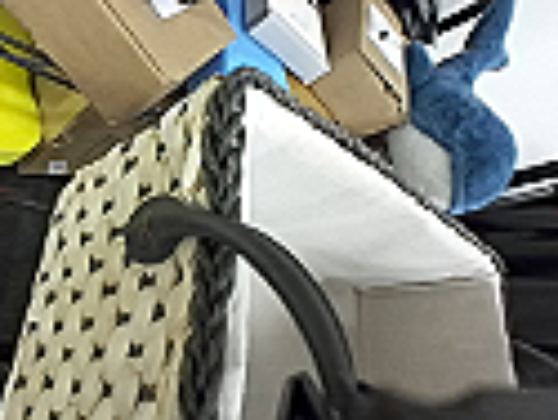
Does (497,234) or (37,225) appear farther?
(497,234)

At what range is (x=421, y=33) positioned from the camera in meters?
0.686

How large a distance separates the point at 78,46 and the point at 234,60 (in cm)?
15.8

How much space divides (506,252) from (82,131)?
1.290 metres

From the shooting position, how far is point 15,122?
1.751 ft

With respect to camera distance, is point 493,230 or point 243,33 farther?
point 493,230

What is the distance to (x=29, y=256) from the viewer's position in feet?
2.612

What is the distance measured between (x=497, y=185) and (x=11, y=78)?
0.665 metres

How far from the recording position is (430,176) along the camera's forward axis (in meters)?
0.529

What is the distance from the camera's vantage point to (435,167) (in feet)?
1.732

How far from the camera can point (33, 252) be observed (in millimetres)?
805

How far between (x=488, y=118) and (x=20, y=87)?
0.637m

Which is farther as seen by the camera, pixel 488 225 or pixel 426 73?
pixel 488 225

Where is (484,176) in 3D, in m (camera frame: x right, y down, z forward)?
(0.251, -0.041, 0.515)

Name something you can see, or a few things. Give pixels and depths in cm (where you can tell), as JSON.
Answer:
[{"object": "basket", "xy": [109, 301]}, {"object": "blue plush", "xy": [462, 105], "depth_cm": 54.5}]

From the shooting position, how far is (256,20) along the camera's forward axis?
43.1cm

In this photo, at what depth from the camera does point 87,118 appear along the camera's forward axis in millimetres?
504

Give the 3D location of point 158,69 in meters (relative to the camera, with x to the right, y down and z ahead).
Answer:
(-0.090, -0.105, 0.294)
